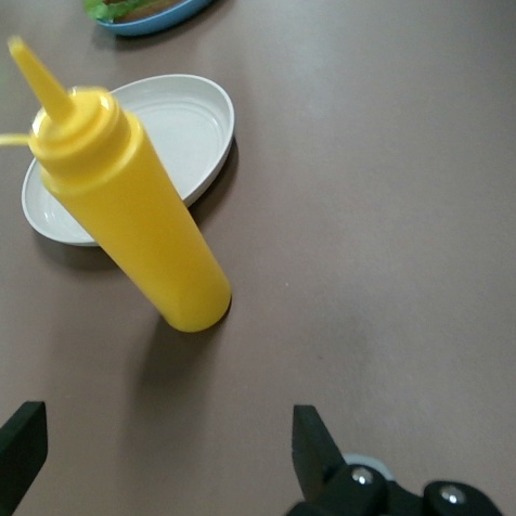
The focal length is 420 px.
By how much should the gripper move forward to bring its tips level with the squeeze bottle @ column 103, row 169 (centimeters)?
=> 0.6 centimeters.
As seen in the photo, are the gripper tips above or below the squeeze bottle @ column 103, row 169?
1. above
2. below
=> 2
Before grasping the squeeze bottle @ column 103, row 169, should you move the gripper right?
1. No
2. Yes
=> 1
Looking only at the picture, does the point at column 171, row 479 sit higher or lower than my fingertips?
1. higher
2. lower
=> 2
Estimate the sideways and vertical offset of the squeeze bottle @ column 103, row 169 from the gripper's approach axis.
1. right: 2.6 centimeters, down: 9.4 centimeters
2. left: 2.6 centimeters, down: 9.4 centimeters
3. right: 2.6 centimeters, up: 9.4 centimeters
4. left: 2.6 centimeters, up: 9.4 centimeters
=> 4
